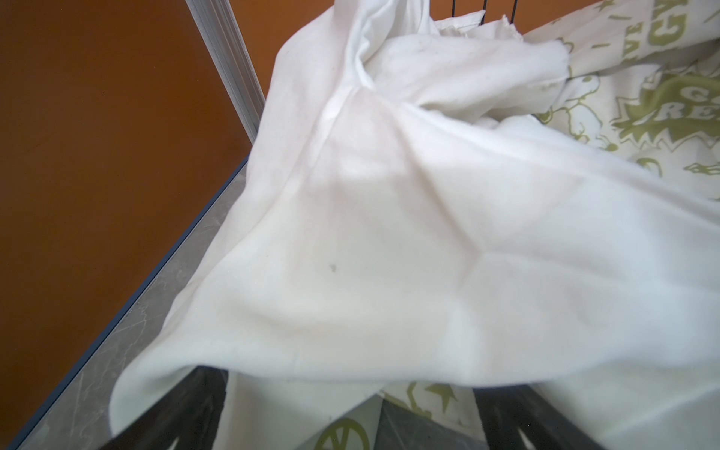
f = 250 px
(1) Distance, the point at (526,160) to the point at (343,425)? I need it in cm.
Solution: The estimated distance from the point at (343,425) to the point at (526,160) is 13.2 centimetres.
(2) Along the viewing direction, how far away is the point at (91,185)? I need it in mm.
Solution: The point at (91,185) lies at roughly 262 millimetres from the camera.
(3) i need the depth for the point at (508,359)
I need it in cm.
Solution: The distance from the camera to the point at (508,359) is 6.5 centimetres.
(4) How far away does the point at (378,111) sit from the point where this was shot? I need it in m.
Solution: The range from the camera to the point at (378,111) is 0.071 metres.
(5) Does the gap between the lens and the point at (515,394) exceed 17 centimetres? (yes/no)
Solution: no
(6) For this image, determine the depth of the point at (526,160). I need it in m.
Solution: The camera sees the point at (526,160) at a depth of 0.061 metres.
